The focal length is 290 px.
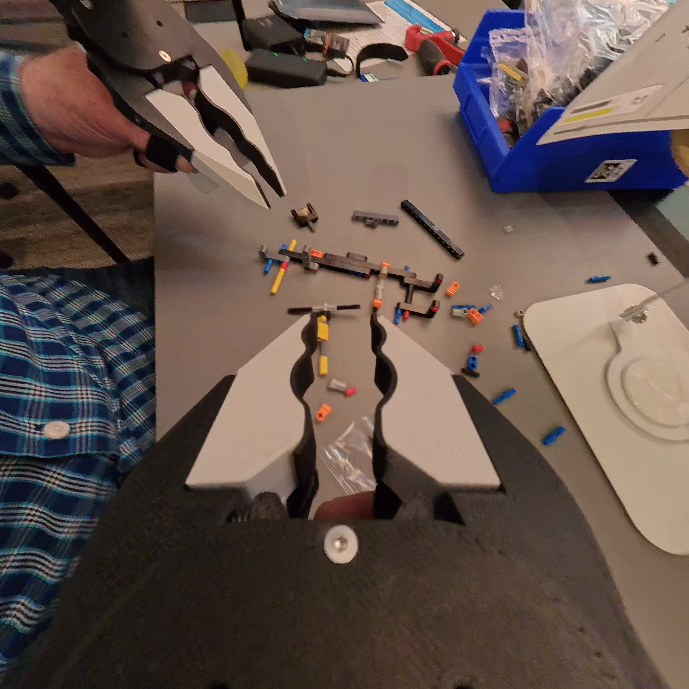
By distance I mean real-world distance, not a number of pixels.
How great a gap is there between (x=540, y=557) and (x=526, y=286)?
0.331 meters

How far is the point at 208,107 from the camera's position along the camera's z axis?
230 millimetres

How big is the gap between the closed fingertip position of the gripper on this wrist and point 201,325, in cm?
19.0

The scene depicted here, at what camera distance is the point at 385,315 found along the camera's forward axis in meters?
0.296

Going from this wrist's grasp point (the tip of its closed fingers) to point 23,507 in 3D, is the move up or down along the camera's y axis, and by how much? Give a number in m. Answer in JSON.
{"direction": "down", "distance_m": 0.105}

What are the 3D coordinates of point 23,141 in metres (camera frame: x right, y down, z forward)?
(-0.266, -0.169, 0.240)

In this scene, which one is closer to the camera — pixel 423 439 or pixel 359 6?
pixel 423 439

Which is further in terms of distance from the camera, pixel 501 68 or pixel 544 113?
pixel 501 68

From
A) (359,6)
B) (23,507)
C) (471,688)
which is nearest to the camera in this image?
(471,688)

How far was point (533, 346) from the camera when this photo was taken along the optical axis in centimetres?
28.9

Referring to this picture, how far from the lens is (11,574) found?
0.155 m

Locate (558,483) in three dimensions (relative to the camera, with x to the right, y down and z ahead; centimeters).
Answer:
(4.7, 3.0, 6.3)

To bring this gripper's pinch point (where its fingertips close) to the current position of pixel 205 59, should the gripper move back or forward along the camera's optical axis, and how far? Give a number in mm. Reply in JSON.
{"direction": "forward", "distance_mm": 74}

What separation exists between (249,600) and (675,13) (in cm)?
39.1

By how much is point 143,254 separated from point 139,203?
0.304 meters

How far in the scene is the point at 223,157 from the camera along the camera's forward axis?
226mm

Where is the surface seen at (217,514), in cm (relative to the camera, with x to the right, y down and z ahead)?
(-2.5, 3.4, 5.7)

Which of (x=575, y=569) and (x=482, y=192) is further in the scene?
(x=482, y=192)

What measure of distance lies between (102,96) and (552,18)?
0.451m

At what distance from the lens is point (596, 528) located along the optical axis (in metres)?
0.226

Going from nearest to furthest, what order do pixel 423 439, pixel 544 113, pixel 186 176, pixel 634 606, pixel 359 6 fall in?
pixel 423 439 < pixel 634 606 < pixel 544 113 < pixel 186 176 < pixel 359 6

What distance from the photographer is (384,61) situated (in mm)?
530

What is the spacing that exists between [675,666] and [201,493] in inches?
13.42

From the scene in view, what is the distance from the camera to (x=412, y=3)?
24.99 inches

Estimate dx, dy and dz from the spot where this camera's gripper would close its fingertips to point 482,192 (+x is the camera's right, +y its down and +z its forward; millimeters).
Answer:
(180, -183, 225)

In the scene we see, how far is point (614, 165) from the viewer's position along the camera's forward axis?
0.348 metres

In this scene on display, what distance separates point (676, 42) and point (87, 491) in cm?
46.7
